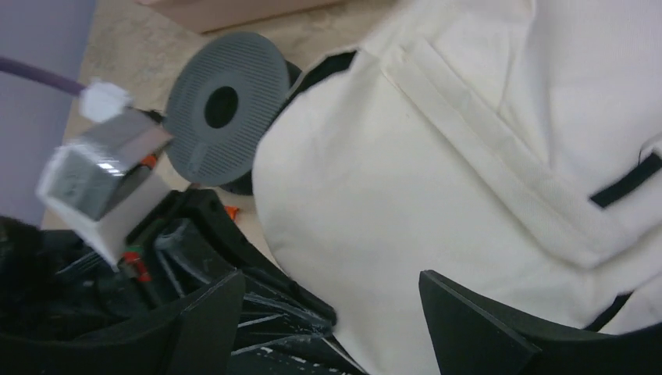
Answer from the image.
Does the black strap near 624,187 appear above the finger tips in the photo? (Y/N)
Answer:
Y.
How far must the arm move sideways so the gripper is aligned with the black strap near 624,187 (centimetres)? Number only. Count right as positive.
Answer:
18.9
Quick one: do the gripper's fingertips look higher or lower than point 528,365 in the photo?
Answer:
Higher.
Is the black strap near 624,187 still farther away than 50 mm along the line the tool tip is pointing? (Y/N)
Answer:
Y.
